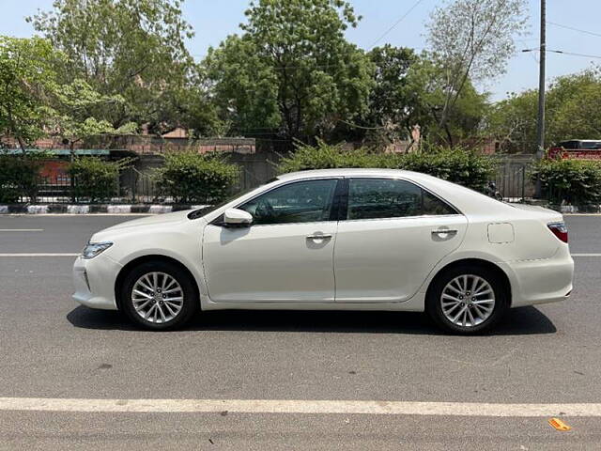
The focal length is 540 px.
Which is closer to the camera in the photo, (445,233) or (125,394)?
(125,394)

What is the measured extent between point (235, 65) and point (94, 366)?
996 inches

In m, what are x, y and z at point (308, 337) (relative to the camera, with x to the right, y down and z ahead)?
(0.07, 1.05, 5.07)

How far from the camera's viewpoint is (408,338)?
5023 mm

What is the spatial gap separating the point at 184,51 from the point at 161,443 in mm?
30170

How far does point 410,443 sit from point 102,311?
12.6ft

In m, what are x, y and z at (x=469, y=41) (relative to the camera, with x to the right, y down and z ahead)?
(8.53, -9.29, 27.34)

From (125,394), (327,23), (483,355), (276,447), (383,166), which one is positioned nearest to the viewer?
(276,447)

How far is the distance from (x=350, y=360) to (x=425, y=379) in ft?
2.15

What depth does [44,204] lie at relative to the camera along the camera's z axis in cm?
1925

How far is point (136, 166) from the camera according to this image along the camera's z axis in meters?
24.5

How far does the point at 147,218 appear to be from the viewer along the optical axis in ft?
18.8

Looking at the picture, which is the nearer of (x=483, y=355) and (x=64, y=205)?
(x=483, y=355)

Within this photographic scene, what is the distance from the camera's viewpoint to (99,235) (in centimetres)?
528

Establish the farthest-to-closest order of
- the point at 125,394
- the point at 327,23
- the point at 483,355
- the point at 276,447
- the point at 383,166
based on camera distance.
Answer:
the point at 327,23, the point at 383,166, the point at 483,355, the point at 125,394, the point at 276,447

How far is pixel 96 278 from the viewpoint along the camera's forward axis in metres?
5.13

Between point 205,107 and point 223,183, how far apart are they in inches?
613

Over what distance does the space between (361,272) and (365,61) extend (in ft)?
88.4

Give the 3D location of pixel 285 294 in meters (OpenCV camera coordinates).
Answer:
(-0.14, 0.65, 5.05)

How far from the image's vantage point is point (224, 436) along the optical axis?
329 cm

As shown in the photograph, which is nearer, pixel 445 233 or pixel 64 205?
pixel 445 233

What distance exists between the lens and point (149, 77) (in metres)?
30.0

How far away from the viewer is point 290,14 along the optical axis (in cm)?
2800
